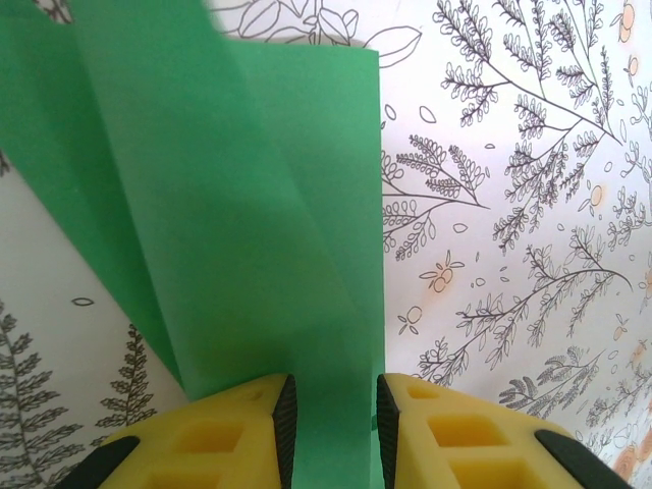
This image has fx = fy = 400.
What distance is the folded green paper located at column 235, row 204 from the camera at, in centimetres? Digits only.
8
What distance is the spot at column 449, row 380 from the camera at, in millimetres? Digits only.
137
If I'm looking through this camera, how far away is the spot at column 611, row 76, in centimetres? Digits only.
16
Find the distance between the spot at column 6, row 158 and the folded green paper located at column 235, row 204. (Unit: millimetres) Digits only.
37
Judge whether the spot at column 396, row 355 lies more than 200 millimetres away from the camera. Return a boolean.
False
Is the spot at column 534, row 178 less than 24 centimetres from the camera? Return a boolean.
True
